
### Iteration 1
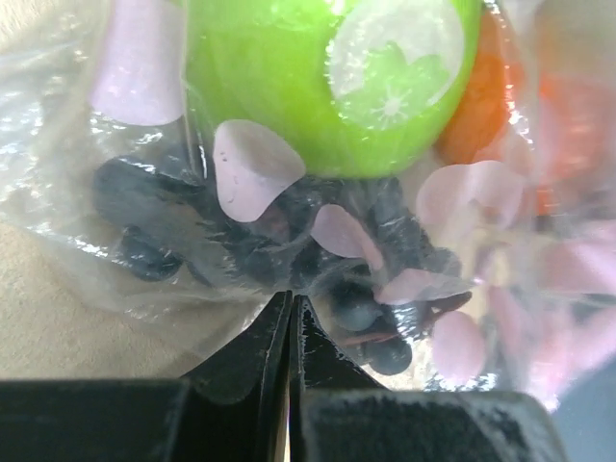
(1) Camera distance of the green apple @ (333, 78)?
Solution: 3.3 in.
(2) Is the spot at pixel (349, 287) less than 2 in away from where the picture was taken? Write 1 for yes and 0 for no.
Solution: 0
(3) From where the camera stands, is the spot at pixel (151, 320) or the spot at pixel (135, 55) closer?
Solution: The spot at pixel (135, 55).
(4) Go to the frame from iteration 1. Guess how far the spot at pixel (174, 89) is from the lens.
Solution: 3.8 in.

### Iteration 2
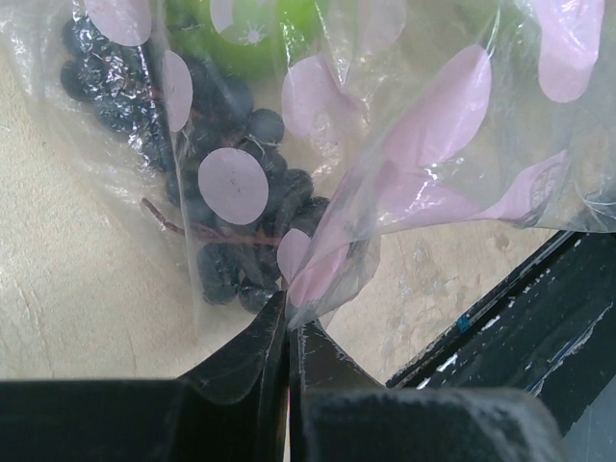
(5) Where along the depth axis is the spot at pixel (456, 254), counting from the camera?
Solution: 10.9 in.
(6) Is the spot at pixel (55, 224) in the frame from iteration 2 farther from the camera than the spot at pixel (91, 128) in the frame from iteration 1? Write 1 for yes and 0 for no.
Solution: 1
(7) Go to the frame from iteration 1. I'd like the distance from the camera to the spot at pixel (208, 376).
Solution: 3.0 in.

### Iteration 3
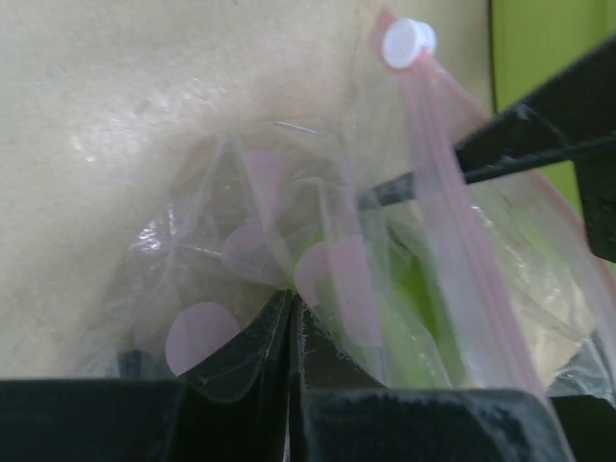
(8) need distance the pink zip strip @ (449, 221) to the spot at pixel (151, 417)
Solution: 3.6 in.
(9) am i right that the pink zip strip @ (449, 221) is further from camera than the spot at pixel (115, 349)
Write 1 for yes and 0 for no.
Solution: 0
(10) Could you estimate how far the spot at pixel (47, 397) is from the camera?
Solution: 1.3 in.
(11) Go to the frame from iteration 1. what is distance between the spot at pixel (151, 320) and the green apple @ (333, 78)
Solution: 3.8 in.
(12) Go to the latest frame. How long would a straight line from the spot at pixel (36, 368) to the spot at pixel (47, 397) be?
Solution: 5.2 in.
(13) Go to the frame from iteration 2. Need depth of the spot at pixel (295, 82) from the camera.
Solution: 6.5 in.
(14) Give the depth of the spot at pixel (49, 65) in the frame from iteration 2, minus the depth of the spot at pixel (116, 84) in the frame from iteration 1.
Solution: 3.3 in.
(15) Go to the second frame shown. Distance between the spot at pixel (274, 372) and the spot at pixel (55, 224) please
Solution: 5.8 in.
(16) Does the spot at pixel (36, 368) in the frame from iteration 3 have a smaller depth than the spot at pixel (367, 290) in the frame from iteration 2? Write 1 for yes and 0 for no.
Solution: 1
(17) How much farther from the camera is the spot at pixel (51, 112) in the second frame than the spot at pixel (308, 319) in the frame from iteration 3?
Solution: 2.7 in.
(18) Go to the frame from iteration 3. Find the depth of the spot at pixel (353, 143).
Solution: 7.6 in.
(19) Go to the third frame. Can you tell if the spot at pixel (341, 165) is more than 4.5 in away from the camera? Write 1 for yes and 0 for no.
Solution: 1
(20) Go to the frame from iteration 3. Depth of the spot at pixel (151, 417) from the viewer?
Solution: 1.2 in.
